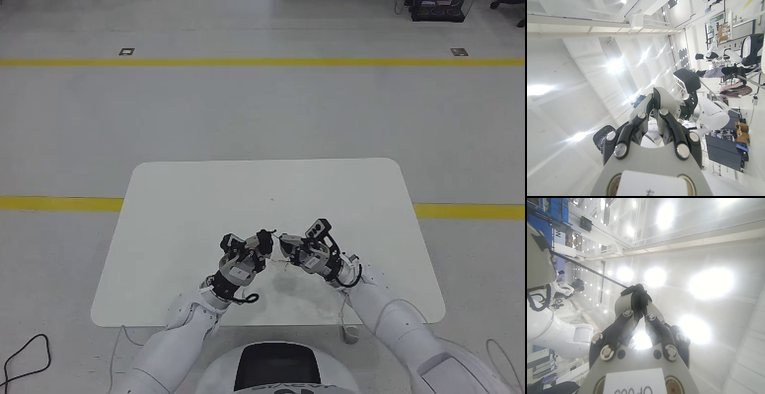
Which of these is closer to the viewer: the spot at (x=592, y=313) or the spot at (x=685, y=284)?
The spot at (x=685, y=284)
I'd like the distance from the camera to the spot at (x=692, y=216). Round it.
3.4 metres
What is the depth value of the spot at (x=606, y=248)? Round it.
5.8 metres
How far is the spot at (x=545, y=211) from me, looking through this camera? Round it.
3.4 metres
What's the depth to the spot at (x=606, y=229)? Round it.
4.7 metres
Checking: how far is the spot at (x=584, y=243) from my camera right now? Round it.
6.0 metres
